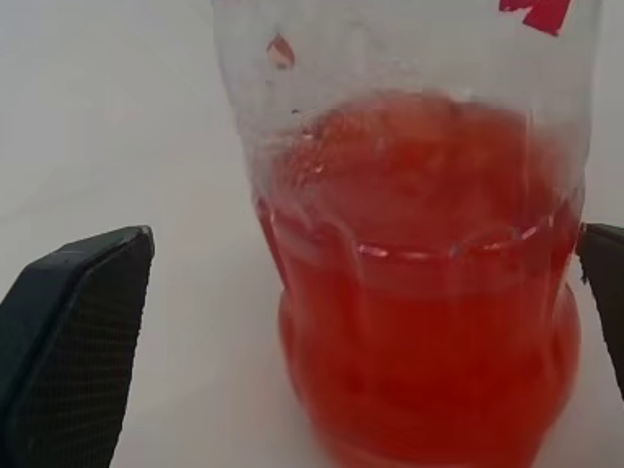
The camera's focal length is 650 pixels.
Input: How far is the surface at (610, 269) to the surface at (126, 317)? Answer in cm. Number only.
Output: 7.0
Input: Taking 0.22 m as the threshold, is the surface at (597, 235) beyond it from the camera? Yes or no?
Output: No
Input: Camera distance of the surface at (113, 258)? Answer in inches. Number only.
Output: 3.4
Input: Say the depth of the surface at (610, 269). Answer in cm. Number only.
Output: 9.4
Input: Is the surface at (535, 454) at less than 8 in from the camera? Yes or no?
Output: Yes
